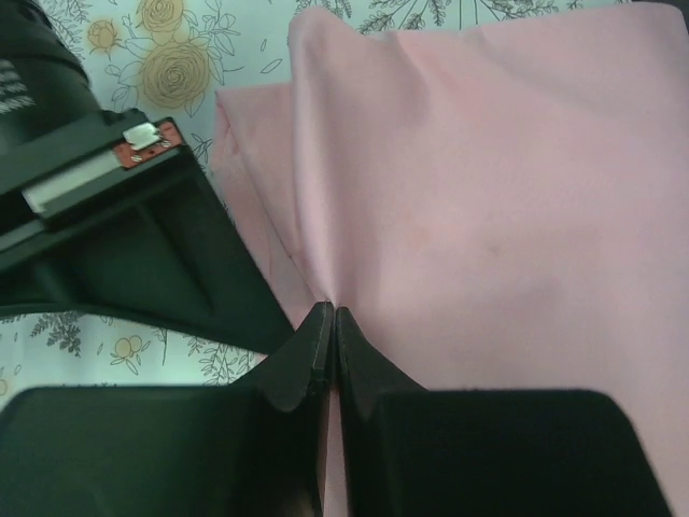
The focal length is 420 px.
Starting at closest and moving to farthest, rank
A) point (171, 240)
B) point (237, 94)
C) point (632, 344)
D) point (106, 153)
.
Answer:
point (106, 153) → point (171, 240) → point (632, 344) → point (237, 94)

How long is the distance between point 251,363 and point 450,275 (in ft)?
0.35

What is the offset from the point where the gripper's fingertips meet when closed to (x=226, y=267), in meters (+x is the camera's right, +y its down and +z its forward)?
(-0.040, -0.016, 0.012)

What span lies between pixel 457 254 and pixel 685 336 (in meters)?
0.10

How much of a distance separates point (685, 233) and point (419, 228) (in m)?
0.11

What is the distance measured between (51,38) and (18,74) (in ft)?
0.08

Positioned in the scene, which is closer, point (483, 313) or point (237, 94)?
point (483, 313)

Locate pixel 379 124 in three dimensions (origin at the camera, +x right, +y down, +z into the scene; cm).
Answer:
(2.0, -6.2, 19.0)

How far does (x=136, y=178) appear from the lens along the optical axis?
135 millimetres

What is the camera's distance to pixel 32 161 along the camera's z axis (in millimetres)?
125

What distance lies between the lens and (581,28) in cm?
19.6

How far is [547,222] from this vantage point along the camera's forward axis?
0.617 ft

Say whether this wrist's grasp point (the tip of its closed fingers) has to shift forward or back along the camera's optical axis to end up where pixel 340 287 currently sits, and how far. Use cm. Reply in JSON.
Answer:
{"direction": "forward", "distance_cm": 2.0}

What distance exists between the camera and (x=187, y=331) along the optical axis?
15.7 centimetres

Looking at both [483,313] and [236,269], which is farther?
[483,313]

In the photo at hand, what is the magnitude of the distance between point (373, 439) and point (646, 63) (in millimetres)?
230

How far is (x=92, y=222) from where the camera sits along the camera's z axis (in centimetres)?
13.7

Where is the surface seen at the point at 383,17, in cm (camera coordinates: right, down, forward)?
(2.5, -12.7, 21.8)

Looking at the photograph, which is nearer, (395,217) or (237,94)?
(395,217)

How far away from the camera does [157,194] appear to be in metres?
0.14

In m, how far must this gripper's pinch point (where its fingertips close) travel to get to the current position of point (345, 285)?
0.03

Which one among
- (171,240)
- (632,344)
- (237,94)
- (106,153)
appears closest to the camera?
(106,153)

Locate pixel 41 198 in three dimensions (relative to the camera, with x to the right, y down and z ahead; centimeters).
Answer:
(-8.9, -1.9, 12.6)

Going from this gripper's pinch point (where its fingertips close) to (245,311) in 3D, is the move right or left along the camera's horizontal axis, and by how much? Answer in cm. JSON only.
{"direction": "left", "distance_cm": 3.3}

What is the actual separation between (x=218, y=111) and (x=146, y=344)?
0.13 meters

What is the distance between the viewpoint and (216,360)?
214mm

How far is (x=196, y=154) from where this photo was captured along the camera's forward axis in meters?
0.23
